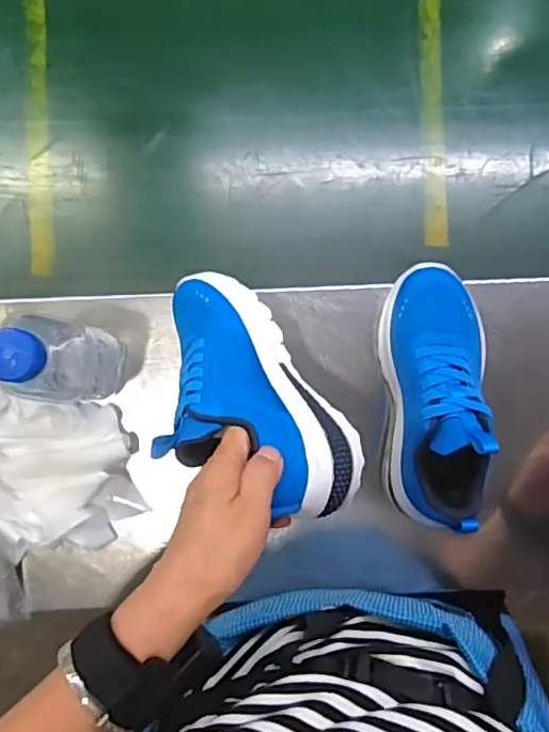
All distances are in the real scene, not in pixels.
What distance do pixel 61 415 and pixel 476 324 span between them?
34.1 centimetres

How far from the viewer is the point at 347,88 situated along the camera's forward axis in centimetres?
54.9

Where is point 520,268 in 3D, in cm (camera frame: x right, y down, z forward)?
(23.0, -9.0, 56.0)

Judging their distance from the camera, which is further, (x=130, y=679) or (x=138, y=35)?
(x=138, y=35)

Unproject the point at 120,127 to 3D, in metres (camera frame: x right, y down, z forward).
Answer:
(-0.135, -0.208, 0.542)

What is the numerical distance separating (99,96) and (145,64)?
0.163 ft

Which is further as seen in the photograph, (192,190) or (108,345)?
(192,190)

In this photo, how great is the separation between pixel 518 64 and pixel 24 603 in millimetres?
639

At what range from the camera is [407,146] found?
54.5cm

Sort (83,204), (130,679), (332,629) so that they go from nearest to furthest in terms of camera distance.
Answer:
(130,679) < (332,629) < (83,204)

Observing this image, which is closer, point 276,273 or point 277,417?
point 277,417

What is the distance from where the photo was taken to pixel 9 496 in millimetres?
486

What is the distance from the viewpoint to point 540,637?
120.0cm

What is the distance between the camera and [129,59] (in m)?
0.547

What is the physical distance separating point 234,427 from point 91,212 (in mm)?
278

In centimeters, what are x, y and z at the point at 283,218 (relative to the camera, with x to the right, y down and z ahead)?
(0.8, -13.0, 54.0)

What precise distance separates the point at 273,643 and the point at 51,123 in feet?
1.531

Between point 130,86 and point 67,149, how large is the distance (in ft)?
0.257

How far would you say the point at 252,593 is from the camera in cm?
50.8

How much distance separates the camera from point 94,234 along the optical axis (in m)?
0.539

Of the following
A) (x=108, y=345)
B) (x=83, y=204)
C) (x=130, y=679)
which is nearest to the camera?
(x=130, y=679)

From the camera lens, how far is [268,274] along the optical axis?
0.537m

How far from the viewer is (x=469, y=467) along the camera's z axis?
0.436 meters
